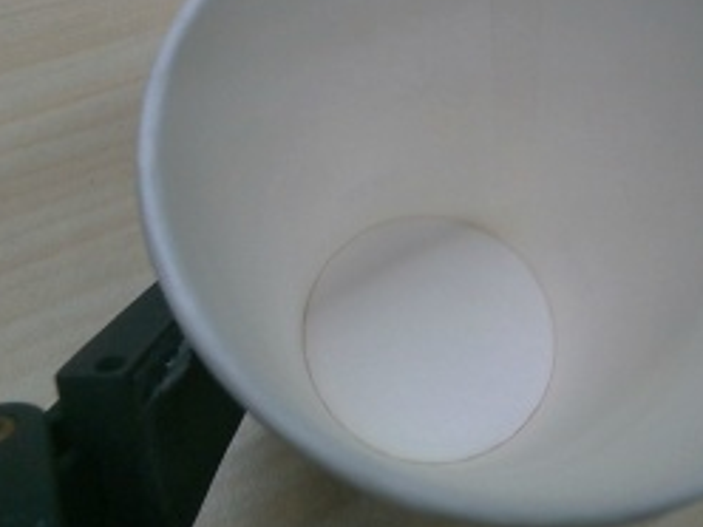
**Question:** Tell me how far into the scene point 347,338 sits, measured from the camera.
**Answer:** Estimated at 11.9 cm.

**Question:** Point 100,15 — depth?
**Answer:** Point 100,15 sits about 16.4 cm away.

**Question:** Along the viewing direction, how far away is point 123,426?
**Answer:** Point 123,426 sits about 6.8 cm away.

**Question:** nearer the camera? point 471,347 or point 7,38
**Answer:** Point 471,347 is closer to the camera.

**Question:** camera to point 443,437 distance pls
**Answer:** I'd estimate 10.6 cm.

**Question:** What's the depth of point 128,106 in this frame?
**Answer:** I'd estimate 15.4 cm.

